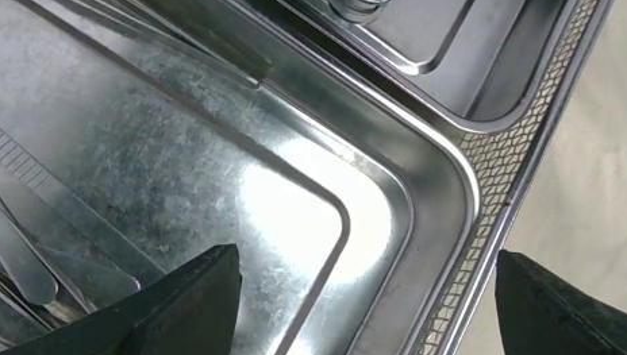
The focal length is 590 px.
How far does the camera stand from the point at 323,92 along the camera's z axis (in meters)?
0.236

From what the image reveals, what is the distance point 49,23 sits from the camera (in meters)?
0.236

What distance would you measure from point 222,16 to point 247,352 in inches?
5.16

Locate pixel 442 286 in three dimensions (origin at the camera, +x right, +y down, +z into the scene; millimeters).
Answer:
(51, 43, 225)

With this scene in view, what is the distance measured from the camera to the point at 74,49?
0.779 feet

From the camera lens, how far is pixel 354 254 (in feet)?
0.835

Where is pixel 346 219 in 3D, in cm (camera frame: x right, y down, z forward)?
(1.5, 1.8, 25.6)

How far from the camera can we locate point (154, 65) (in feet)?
0.801

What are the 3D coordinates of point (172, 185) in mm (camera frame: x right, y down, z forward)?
(-55, 3, 239)

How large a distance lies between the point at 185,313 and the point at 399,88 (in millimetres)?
141

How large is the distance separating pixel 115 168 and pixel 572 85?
186 mm

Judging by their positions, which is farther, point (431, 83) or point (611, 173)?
point (611, 173)

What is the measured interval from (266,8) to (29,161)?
0.340 ft

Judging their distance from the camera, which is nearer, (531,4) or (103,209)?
(103,209)

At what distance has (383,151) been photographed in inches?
10.03

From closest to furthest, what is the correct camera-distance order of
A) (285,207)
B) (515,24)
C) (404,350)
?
(404,350)
(285,207)
(515,24)

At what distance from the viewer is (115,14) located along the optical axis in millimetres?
240

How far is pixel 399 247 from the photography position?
0.260 metres

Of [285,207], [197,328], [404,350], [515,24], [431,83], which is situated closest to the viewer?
[197,328]

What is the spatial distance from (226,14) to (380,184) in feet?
0.318

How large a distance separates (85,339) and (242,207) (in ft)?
0.515

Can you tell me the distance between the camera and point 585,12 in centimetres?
24.4

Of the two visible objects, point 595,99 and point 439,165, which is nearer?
point 439,165
